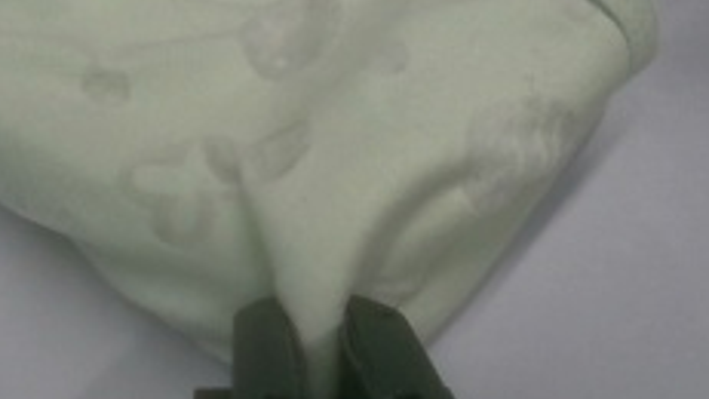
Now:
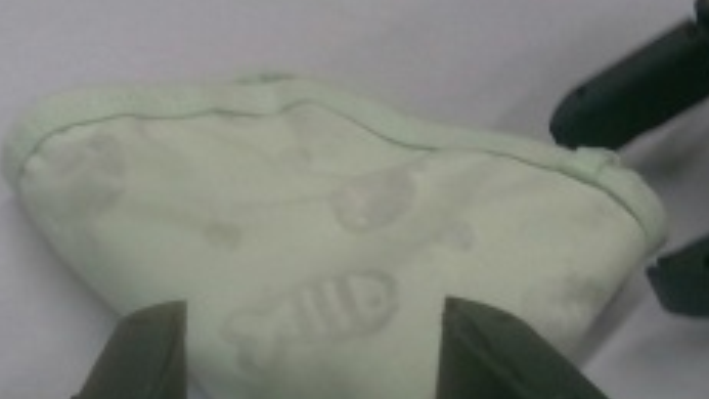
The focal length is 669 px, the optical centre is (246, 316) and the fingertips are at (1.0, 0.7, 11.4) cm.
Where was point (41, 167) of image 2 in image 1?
out of view
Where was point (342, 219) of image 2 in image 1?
[256, 61]
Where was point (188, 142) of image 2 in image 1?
out of view
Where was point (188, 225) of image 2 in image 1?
[60, 73]
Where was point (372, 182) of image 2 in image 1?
[291, 9]
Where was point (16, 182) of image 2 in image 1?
out of view
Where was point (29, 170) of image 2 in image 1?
out of view
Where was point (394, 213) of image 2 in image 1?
[317, 45]
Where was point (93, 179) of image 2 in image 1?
out of view
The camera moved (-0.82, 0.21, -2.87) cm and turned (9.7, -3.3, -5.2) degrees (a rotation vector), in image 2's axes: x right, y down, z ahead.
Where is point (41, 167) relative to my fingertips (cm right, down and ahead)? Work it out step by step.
In image 1: out of view, so can't triangulate
Depth ≈ 15.2 cm
Right of the camera = (x - centre x) × depth / focal length = (41 - 246) × 15.2 / 669 = -4.7 cm
Down from the camera = (y - centre y) × depth / focal length = (167 - 316) × 15.2 / 669 = -3.4 cm
From the fingertips = (right, down, depth) - fingertips = (-4.7, -3.4, 15.2) - (1.0, 0.7, 11.4) = (-5.7, -4.1, 3.8) cm
Between the fingers? no
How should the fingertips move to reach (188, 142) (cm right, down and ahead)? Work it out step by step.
In image 1: out of view, so can't triangulate
Depth ≈ 16.5 cm
Right of the camera = (x - centre x) × depth / focal length = (188 - 246) × 16.5 / 669 = -1.4 cm
Down from the camera = (y - centre y) × depth / focal length = (142 - 316) × 16.5 / 669 = -4.3 cm
From the fingertips = (right, down, depth) - fingertips = (-1.4, -4.3, 16.5) - (1.0, 0.7, 11.4) = (-2.4, -5.0, 5.1) cm
Between the fingers? no
